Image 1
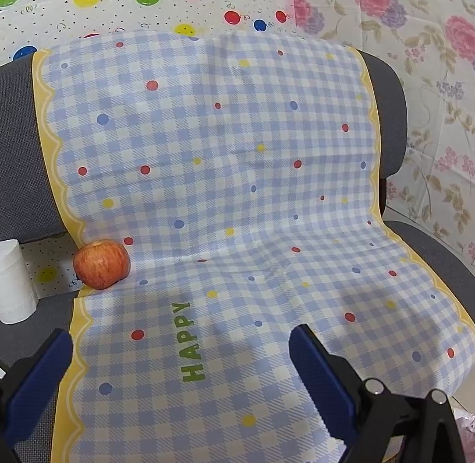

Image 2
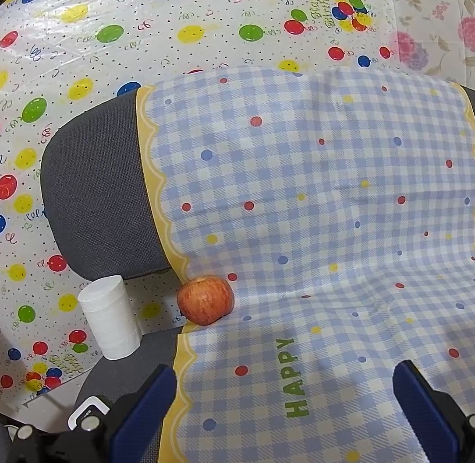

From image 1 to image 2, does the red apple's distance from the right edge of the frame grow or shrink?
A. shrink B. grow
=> A.
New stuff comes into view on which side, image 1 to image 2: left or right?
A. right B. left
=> B.
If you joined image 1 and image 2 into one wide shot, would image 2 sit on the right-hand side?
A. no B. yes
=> A.
